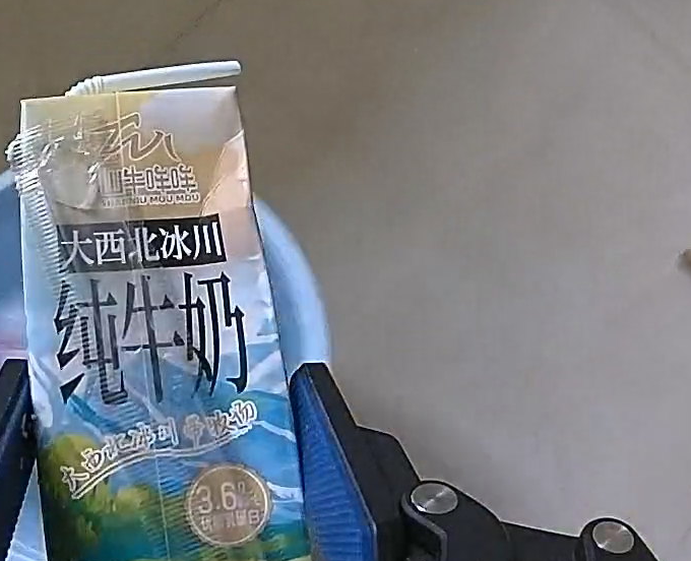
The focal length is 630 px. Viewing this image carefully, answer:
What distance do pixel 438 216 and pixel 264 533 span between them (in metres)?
0.416

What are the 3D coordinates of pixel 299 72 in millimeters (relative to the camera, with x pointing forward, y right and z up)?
(522, -35, 178)

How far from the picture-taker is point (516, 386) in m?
0.480

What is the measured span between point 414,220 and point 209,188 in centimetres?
38.9

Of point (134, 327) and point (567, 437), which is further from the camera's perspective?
point (567, 437)

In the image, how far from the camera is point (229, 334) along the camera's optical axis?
11.4 cm

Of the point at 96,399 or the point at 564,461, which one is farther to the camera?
the point at 564,461

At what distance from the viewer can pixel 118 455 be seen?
0.102 meters

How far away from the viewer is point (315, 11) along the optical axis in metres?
0.539

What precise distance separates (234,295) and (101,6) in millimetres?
524

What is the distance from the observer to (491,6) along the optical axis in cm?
56.4

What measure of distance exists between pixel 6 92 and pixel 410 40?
0.375 metres

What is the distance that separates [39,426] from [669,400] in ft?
1.749

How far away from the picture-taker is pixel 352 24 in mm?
539

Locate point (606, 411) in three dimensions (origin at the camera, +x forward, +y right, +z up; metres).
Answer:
(0.489, 0.224, -0.109)

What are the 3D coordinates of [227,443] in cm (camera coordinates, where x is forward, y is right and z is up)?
(10.9, -2.0, -2.9)

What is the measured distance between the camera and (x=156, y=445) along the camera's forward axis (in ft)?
0.343

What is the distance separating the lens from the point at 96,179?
0.375 feet

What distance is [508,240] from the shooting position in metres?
0.507

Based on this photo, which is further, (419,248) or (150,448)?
(419,248)

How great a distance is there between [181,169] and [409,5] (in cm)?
50.0
